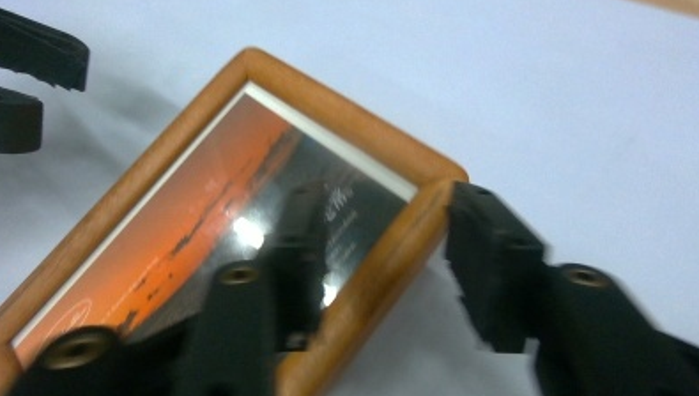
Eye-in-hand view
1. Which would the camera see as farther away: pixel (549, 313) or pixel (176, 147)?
My answer is pixel (176, 147).
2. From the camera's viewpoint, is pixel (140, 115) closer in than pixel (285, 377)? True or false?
False.
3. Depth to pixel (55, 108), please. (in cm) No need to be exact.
Depth: 25cm.
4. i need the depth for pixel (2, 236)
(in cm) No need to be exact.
20cm or so.
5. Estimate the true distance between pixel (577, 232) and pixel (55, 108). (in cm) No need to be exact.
32cm or so.
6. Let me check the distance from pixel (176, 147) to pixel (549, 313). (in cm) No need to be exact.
Roughly 15cm in a straight line.
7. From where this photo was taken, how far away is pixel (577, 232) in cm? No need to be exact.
The camera is 18cm from pixel (577, 232).
